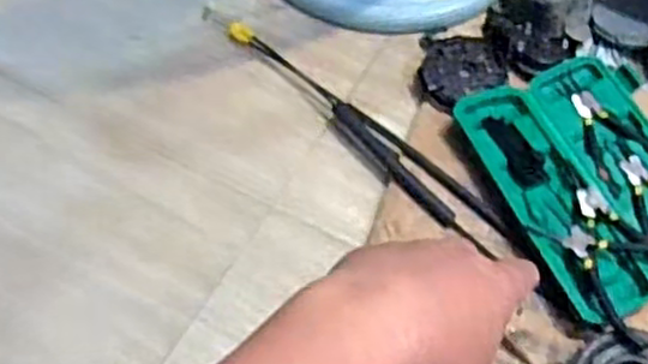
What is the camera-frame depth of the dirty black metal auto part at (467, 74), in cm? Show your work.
Edge pixels: (415, 75), (508, 75)
Real size across the view ≈ 11.5 cm
Apparent size = 508 − 415 = 93 px
Focal length ≈ 830 px
Distance = focal length × real size ÷ apparent size = 830 × 11.5 ÷ 93 = 102.6 cm
